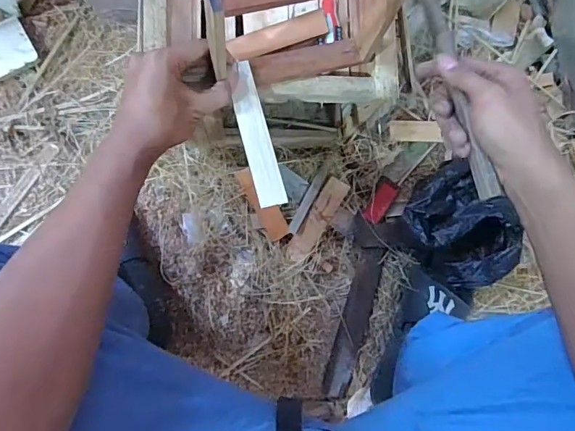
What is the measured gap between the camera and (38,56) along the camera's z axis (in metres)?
0.73

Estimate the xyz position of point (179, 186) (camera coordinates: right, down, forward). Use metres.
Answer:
(-0.179, -0.050, 0.720)

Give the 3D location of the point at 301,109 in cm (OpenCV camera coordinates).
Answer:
(2.3, -17.7, 70.4)

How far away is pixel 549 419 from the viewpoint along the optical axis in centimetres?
41.7

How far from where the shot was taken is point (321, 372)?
2.445ft

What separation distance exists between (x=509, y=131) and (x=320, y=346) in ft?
1.68

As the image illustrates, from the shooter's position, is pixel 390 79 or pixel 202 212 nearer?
pixel 390 79

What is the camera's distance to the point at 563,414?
415mm

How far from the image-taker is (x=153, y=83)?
380mm

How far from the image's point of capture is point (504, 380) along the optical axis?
49.0cm

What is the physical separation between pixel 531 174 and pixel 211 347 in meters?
0.55

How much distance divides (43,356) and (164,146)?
0.19 m

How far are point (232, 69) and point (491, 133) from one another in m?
0.25

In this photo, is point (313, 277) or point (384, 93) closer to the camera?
point (384, 93)

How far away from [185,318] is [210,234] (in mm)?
140

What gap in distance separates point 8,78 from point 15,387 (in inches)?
26.49

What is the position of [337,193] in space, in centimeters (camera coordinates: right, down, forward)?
(8.3, -3.7, 71.3)

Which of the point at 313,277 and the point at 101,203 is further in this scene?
the point at 313,277

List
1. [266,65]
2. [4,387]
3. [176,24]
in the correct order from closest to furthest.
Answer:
[4,387]
[266,65]
[176,24]

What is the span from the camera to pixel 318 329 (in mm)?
755

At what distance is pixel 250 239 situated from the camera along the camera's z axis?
2.383ft

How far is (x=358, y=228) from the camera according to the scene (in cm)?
73.1

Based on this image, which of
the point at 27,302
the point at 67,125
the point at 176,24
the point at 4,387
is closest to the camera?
the point at 4,387
